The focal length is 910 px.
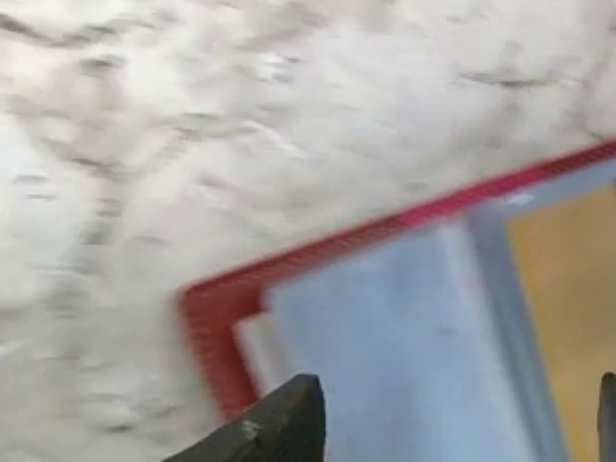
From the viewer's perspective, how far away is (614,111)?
24.9 centimetres

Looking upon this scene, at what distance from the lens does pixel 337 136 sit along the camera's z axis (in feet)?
0.771

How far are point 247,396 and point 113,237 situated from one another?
4.9cm

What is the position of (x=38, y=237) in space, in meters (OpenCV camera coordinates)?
(-0.059, 0.002, 0.224)

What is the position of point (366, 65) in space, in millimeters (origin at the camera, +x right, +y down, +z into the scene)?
(16, -42, 236)

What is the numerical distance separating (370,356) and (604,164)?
3.33 inches

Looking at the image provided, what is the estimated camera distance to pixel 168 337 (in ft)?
0.753

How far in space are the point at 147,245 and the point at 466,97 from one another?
0.293 ft

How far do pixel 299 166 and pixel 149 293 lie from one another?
47mm

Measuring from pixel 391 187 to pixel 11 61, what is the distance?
91mm

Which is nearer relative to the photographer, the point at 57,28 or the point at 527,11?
the point at 57,28

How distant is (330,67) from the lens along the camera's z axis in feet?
0.768

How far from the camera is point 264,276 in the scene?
8.84 inches

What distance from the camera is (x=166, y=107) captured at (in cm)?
22.7

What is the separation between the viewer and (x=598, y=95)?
24.8 cm

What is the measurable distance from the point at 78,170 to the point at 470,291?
9.8cm

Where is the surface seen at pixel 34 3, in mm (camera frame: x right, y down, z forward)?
(-59, -50, 221)

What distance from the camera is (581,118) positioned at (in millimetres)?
248

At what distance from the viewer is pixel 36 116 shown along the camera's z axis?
0.730ft

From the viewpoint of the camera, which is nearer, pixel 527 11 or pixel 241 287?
pixel 241 287
